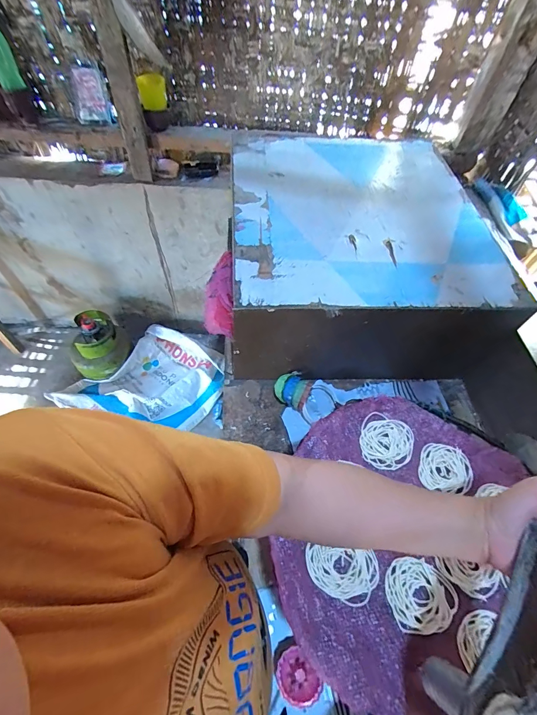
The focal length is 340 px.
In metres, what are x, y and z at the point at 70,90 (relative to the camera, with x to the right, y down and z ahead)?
(-0.572, -0.767, 0.961)

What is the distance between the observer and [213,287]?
2.958ft

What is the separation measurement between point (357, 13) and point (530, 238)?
2.416 ft

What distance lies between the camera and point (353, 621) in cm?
35.0

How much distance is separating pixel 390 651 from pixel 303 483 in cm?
20.2

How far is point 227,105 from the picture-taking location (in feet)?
3.509

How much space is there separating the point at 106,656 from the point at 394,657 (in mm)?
306

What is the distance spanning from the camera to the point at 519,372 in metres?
0.706

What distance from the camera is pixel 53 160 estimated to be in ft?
3.681

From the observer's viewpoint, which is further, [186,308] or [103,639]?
[186,308]

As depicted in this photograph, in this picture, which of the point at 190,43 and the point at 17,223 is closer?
the point at 190,43

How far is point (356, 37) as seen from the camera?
3.055ft

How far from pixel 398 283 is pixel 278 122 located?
2.577 ft

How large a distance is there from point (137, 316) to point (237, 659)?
1552 mm

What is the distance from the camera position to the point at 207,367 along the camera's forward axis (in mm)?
1492

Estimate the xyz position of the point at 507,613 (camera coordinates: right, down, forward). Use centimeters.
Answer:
(18.8, 20.3, 27.1)

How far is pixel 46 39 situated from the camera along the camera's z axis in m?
0.884

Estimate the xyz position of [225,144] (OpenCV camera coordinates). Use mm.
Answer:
(-138, -671, 1072)

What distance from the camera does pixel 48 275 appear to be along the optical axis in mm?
1374

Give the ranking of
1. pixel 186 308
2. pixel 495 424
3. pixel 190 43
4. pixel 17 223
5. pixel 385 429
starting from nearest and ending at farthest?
pixel 385 429 < pixel 495 424 < pixel 190 43 < pixel 17 223 < pixel 186 308

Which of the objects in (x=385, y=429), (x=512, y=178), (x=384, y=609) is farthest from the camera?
(x=512, y=178)

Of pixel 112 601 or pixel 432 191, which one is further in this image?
pixel 432 191

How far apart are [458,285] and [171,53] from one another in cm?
103.4
